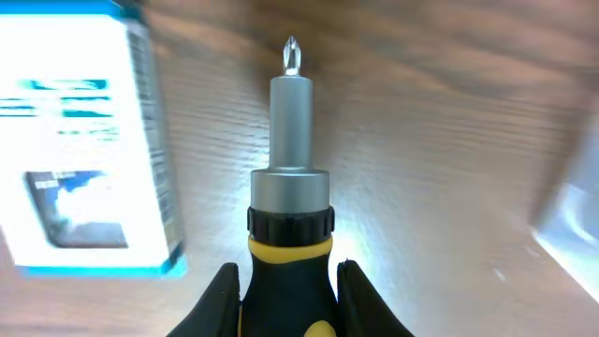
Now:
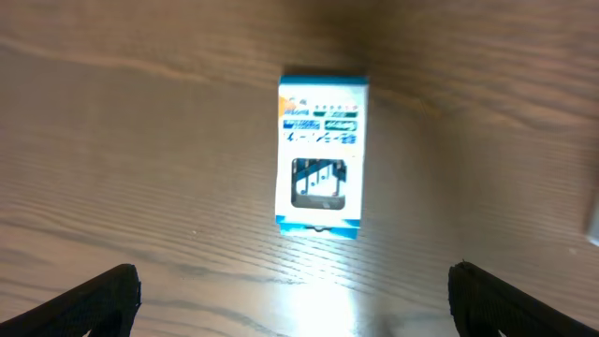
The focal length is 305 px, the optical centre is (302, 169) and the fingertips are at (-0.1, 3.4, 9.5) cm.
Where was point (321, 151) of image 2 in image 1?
[70, 157]
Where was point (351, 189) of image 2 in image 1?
[140, 216]
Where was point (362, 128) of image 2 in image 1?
[134, 109]
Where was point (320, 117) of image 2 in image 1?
[49, 91]
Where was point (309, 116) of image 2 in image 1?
[28, 90]
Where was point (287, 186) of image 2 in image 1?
[32, 216]
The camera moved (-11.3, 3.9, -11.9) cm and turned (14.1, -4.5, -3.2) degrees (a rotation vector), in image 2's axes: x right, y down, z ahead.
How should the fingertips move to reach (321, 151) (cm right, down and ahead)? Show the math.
Match in image 1: (70, 157)
Lens distortion: small
Without the rotation = (70, 157) rotated by (-14.1, 4.5, 3.2) degrees = (102, 220)
Disparity in x = 102 - 321 = -219 px
Pixels from centre = 102 - 302 = -200 px
Depth = (focal length * move right - pixels from centre * move ahead) / disparity = (305 * (-11.3) - (-200) * (-11.9)) / (-219) = (-3446.5 - 2380) / (-219) = -5826.5 / (-219) = 26.6 cm
Right of the camera = (x - centre x) * depth / focal length = (321 - 302) * 26.6 / 305 = 1.7 cm
Down from the camera = (y - centre y) * depth / focal length = (151 - 169) * 26.6 / 305 = -1.6 cm
From the fingertips = (right, down, depth) - fingertips = (1.7, -1.6, 26.6) - (-0.1, 3.4, 9.5) = (1.8, -5.0, 17.1) cm
Between the fingers? no
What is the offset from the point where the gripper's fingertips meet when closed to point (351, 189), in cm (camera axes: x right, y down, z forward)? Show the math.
Match in image 1: (140, 216)
Lens distortion: small
Without the rotation = (140, 216) rotated by (-14.1, 4.5, 3.2) degrees = (156, 285)
Disparity in x = 156 - 351 = -195 px
Pixels from centre = 156 - 302 = -146 px
Depth = (focal length * move right - pixels from centre * move ahead) / disparity = (305 * (-11.3) - (-146) * (-11.9)) / (-195) = (-3446.5 - 1737.4) / (-195) = -5183.9 / (-195) = 26.6 cm
Right of the camera = (x - centre x) * depth / focal length = (351 - 302) * 26.6 / 305 = 4.3 cm
Down from the camera = (y - centre y) * depth / focal length = (189 - 169) * 26.6 / 305 = 1.7 cm
From the fingertips = (right, down, depth) - fingertips = (4.3, 1.7, 26.6) - (-0.1, 3.4, 9.5) = (4.4, -1.7, 17.1) cm
Between the fingers? no
